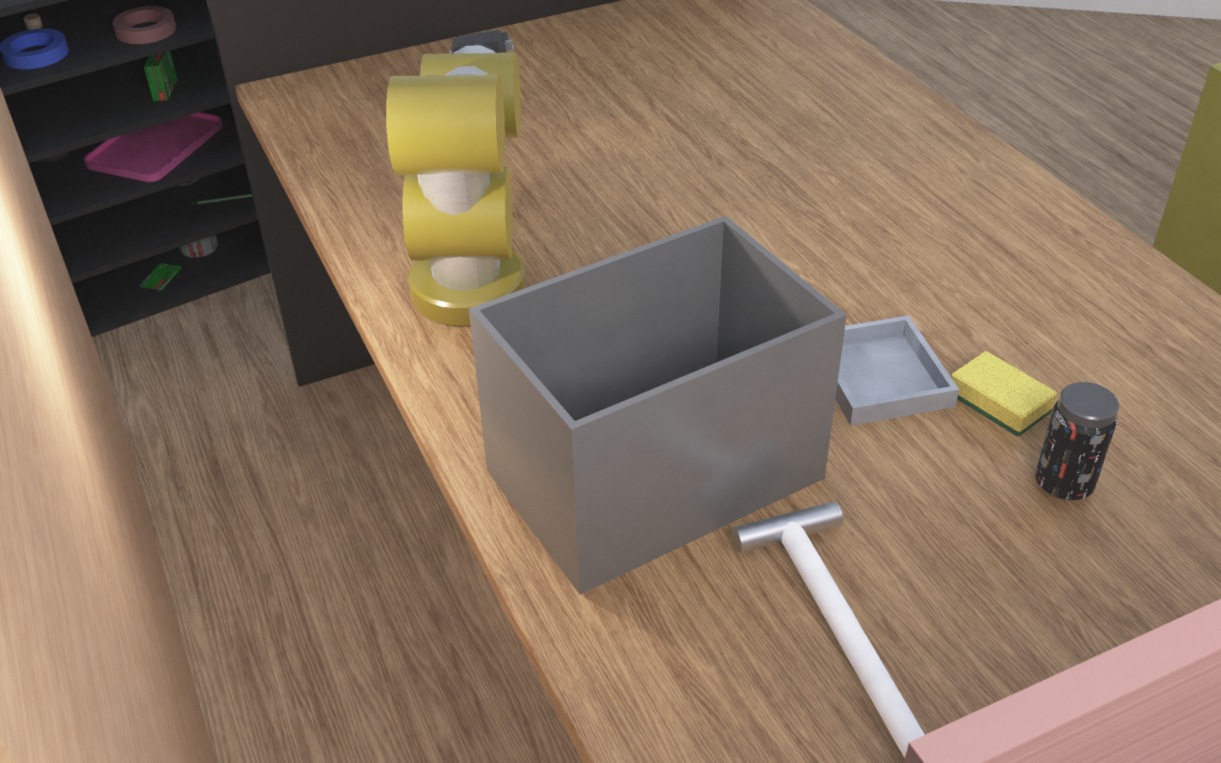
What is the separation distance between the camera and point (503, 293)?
1.546 metres

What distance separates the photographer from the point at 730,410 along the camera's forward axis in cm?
119.2

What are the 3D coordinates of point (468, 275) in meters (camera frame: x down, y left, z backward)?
(-0.129, 0.172, -1.537)

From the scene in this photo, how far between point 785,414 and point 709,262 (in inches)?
7.98

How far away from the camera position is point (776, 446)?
1.266 m

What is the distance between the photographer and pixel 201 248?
8.975 ft

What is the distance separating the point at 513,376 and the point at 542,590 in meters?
0.220

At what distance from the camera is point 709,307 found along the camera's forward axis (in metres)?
1.391

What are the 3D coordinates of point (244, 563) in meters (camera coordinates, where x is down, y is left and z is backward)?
(0.302, 0.608, -2.111)

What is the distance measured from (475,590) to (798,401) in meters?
0.966

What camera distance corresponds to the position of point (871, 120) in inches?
75.39

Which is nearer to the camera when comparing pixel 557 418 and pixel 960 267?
pixel 557 418

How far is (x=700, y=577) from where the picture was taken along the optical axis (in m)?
1.248

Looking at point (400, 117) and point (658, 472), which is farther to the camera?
point (400, 117)

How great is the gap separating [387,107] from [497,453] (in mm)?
399

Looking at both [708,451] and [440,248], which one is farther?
[440,248]

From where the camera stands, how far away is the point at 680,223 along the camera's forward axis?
5.626 ft
